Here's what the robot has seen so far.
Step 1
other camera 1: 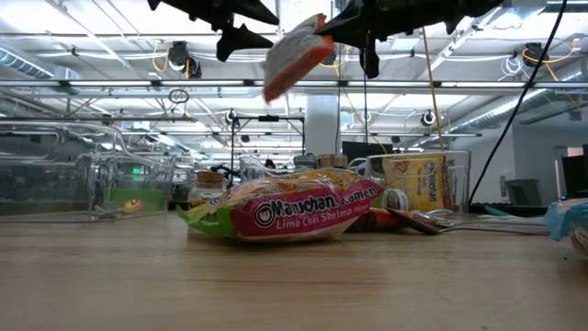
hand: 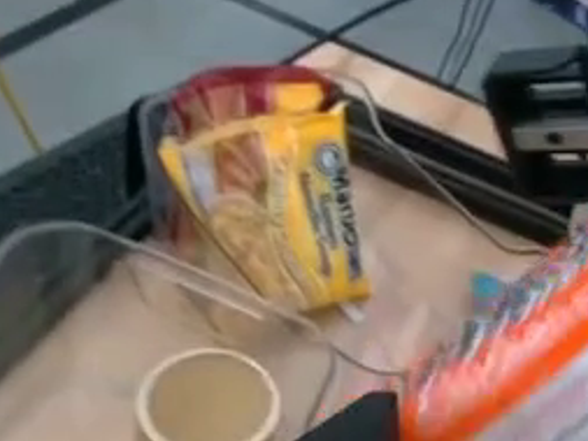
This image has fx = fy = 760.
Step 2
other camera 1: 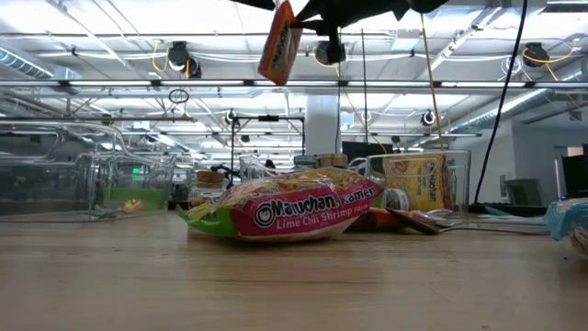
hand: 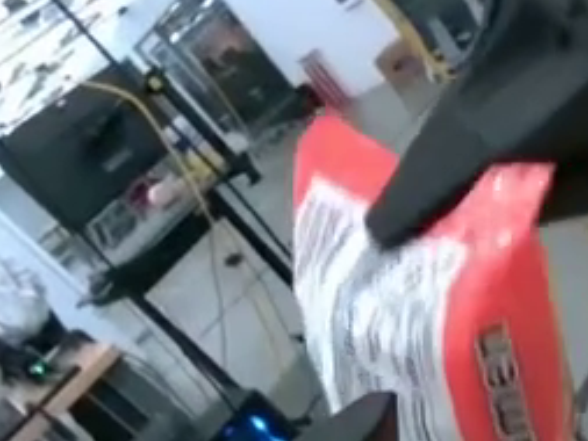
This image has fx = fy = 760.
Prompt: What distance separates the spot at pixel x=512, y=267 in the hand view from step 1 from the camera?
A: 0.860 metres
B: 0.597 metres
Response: B: 0.597 metres

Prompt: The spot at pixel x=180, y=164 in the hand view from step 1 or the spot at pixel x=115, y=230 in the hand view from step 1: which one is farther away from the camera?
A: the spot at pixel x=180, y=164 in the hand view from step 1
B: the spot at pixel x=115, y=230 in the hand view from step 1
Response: B: the spot at pixel x=115, y=230 in the hand view from step 1

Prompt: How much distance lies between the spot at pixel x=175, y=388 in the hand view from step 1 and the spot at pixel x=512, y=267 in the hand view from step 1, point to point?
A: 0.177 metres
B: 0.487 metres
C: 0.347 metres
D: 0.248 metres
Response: C: 0.347 metres

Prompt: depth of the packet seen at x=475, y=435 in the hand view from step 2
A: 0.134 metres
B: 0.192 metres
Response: A: 0.134 metres

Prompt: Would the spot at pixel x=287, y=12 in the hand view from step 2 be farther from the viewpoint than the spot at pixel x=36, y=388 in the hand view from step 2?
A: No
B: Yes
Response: B: Yes

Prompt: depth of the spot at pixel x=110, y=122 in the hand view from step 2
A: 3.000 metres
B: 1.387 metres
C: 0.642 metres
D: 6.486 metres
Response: A: 3.000 metres

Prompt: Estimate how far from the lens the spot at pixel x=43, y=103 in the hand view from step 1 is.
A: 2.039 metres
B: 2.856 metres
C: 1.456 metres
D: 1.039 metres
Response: A: 2.039 metres

